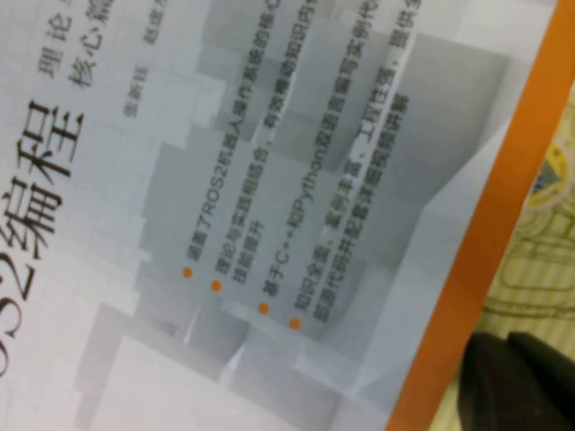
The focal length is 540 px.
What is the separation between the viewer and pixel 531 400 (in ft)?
0.286

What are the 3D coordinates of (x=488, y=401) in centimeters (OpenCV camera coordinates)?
(3.5, 3.0, 9.6)

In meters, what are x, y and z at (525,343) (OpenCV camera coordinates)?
(0.047, 0.023, 0.108)

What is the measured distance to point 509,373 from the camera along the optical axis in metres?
0.096

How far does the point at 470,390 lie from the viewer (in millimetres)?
112

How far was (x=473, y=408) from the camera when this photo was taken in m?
0.110

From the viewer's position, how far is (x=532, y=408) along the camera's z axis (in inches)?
3.36

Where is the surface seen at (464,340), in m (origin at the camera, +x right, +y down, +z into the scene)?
(0.038, 0.024, 0.115)

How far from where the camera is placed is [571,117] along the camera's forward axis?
0.119 meters

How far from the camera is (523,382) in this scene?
0.305ft

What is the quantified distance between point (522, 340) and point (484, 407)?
18mm

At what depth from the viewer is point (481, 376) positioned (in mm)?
103

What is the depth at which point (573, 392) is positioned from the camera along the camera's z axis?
90mm
